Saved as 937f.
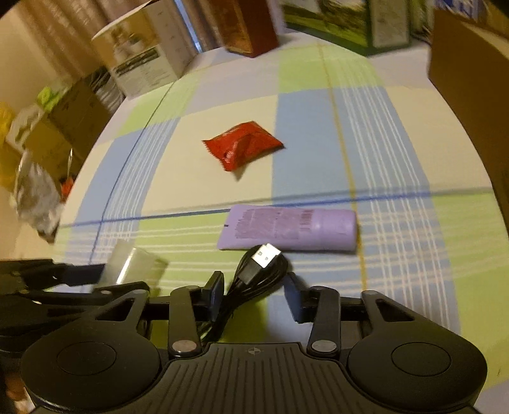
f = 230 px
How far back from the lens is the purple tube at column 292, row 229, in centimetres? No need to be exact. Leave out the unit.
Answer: 16
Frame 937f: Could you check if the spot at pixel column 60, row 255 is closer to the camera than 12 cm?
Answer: no
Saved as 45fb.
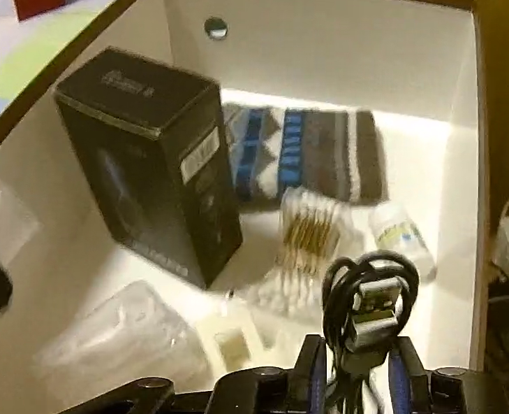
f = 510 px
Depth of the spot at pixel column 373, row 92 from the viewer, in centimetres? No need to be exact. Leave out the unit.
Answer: 40
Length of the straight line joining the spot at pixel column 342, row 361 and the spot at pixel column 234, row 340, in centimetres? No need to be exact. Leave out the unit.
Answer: 13
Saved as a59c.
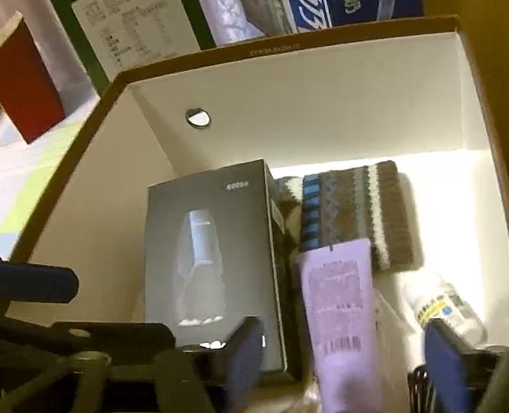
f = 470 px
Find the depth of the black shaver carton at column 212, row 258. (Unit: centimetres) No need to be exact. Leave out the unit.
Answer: 26
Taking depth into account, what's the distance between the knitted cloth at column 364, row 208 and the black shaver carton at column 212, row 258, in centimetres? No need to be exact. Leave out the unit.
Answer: 10
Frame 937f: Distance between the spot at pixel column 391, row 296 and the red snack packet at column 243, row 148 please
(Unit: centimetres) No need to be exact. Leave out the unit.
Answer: 18
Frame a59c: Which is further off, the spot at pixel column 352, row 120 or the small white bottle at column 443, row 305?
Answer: spot at pixel column 352, row 120
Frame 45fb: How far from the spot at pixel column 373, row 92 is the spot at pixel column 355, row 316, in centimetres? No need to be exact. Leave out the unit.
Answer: 30
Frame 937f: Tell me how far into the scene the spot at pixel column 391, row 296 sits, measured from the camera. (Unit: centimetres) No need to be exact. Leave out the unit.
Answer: 14
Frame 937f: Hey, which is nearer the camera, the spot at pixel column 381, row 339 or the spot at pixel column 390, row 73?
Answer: spot at pixel column 381, row 339
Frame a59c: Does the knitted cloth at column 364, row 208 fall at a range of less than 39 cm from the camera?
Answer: yes
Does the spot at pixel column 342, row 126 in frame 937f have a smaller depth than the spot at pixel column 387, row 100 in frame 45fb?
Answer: yes
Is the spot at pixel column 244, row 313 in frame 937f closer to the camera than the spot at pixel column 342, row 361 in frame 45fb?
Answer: no
